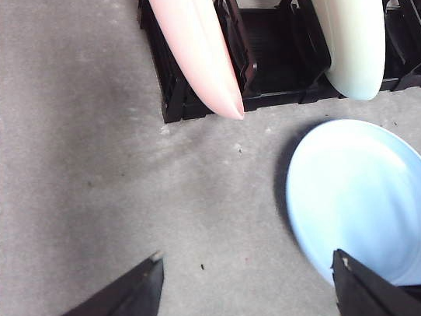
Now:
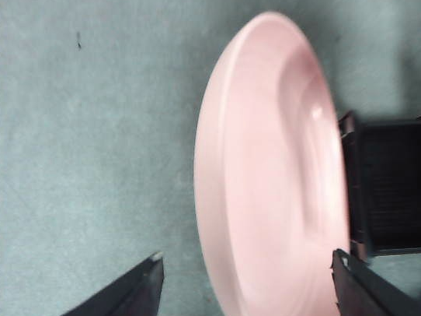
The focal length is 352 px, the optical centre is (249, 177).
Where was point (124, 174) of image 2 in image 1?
[23, 56]
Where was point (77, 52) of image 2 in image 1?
out of view
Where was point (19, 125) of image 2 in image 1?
out of view
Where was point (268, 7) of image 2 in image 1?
out of view
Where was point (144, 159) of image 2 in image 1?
[42, 42]
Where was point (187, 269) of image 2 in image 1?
[103, 133]
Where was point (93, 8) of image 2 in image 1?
out of view
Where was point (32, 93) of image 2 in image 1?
out of view
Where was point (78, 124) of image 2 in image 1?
out of view
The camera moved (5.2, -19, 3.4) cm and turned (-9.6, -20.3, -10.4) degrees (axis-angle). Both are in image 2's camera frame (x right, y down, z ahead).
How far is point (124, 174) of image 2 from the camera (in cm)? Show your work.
Same point in image 1: (23, 56)
Lens distortion: small
With the camera's turn undone = (23, 56) rotated by (9.6, 20.3, 10.4) degrees = (189, -19)
Disparity in y = -19 - 174 = -193 px
Pixels from centre = -19 - 177 = -196 px
Depth = (focal length × move down - pixels from centre × move ahead) / disparity = (352 × (-19) - (-196) × 3.4) / (-193) = (-6688 - (-666.4)) / (-193) = -6021.6 / (-193) = 31.2 cm
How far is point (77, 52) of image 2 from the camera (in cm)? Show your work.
Same point in image 1: out of view, so can't triangulate
Depth by eye ≈ 32.0 cm
